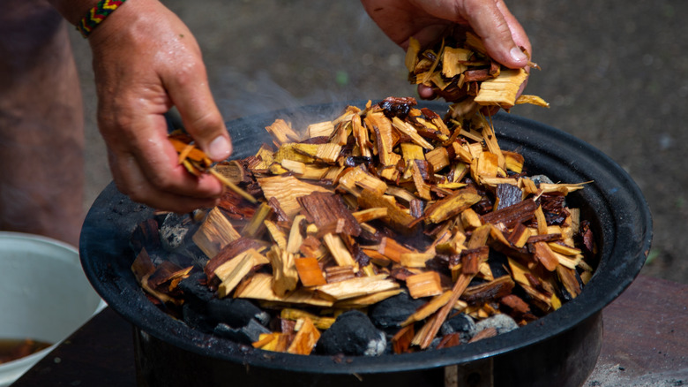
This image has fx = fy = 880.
The range from the camera to the bark piece at column 214, row 233 is 27.5in.
The camera sees the pile of wood chips at column 386, row 216 at a depth of 26.8in.
The distance between the camera and the burning charcoal at column 352, row 337 comes out to 23.9in.
The distance between the camera and pixel column 304, row 165 comes out to 29.1in.
In camera coordinates, pixel column 512, row 216 has a depth of 27.3in.
